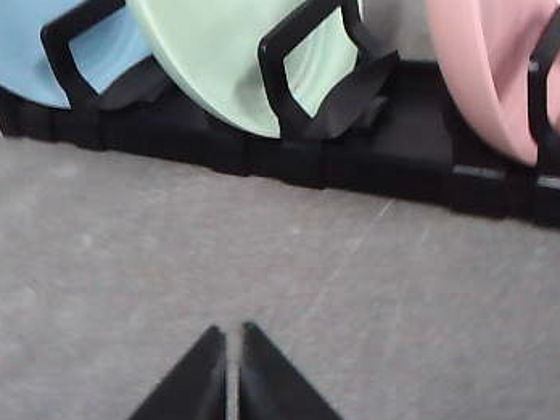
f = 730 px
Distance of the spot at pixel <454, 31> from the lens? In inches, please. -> 10 in.
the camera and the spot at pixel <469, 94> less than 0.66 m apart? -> Yes.
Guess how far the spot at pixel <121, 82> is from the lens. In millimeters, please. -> 472 mm.
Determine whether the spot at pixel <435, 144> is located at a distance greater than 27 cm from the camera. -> Yes.
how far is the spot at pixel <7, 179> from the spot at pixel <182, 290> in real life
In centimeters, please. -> 17 cm.
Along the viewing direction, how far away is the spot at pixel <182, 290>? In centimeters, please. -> 33 cm.
